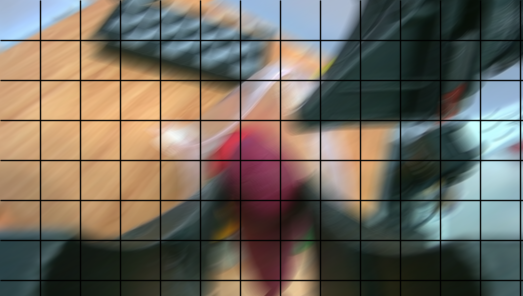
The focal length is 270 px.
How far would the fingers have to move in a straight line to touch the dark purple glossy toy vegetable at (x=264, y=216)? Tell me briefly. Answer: 22 millimeters from the fingertips.
